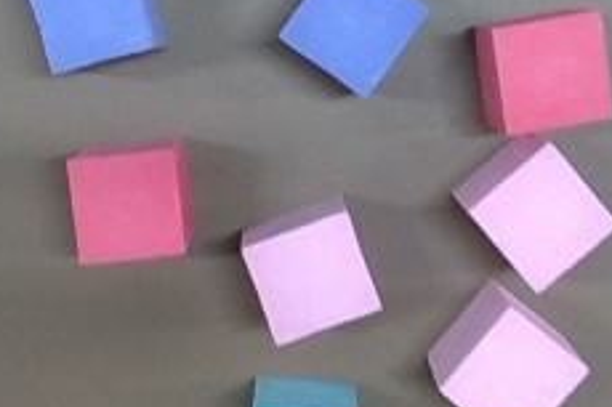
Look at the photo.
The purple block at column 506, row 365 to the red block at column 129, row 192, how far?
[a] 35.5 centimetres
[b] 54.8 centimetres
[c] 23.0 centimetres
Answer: [c] 23.0 centimetres
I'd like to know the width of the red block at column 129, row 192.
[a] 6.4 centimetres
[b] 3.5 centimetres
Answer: [a] 6.4 centimetres
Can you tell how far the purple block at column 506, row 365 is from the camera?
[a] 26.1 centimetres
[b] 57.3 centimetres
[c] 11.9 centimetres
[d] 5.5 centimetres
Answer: [b] 57.3 centimetres
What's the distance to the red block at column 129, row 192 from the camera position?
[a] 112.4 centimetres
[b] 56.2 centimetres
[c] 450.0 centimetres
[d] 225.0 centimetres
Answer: [b] 56.2 centimetres
